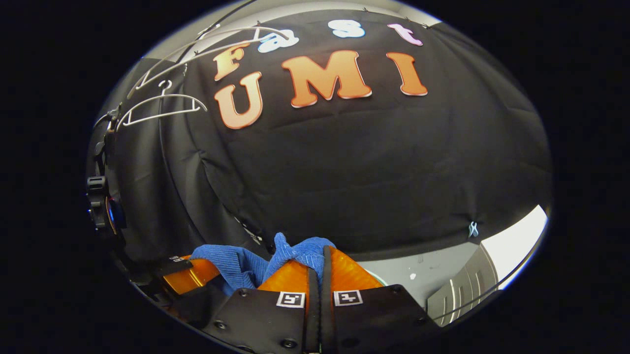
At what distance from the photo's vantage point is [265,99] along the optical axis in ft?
2.093

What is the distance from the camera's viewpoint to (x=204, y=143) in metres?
0.698

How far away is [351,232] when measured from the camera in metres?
0.918

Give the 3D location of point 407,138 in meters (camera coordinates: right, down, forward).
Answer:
(0.437, -0.227, 0.640)

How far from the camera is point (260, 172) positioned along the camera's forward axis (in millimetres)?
811

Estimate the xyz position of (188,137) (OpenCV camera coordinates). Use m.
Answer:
(-0.760, -0.289, 0.673)

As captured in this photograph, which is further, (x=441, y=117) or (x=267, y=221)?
(x=267, y=221)

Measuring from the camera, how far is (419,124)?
1.962ft

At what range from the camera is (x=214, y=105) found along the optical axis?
2.071 ft

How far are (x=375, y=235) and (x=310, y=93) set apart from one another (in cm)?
98.2

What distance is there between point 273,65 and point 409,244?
58.91 inches

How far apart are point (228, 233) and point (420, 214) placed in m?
1.256

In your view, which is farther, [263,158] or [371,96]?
[263,158]

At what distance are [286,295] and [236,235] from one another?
106.7cm

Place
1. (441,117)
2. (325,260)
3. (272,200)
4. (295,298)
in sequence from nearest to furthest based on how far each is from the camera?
(295,298) < (325,260) < (441,117) < (272,200)

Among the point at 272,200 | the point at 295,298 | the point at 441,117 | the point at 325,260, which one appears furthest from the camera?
the point at 272,200

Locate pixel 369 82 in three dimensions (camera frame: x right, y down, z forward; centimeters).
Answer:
(24.6, -51.0, 56.1)

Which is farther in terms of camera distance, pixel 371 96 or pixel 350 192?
pixel 350 192

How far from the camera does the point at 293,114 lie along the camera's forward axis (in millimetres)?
670

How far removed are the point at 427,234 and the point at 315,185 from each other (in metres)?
0.882

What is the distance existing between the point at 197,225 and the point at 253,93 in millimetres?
993

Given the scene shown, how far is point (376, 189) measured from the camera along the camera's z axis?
2.538 ft

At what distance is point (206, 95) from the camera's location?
23.51 inches
